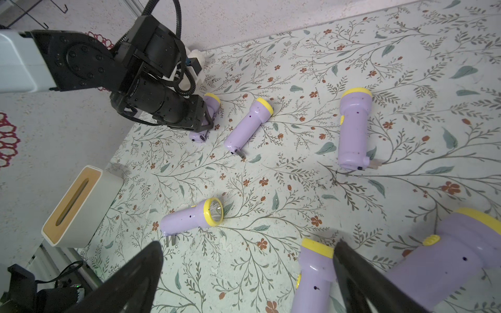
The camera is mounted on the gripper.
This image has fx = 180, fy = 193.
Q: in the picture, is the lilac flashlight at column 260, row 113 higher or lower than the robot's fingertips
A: higher
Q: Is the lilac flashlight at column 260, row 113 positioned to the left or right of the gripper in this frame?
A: right
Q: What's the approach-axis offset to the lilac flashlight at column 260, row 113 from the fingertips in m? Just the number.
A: 0.292
